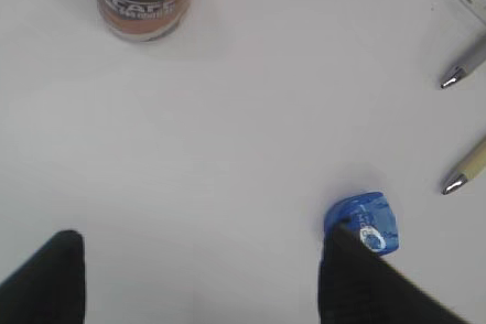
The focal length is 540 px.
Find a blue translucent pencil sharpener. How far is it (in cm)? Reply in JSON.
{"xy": [365, 215], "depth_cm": 32.0}
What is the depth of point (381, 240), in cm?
31.7
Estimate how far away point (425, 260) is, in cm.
34.0
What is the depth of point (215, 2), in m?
0.351
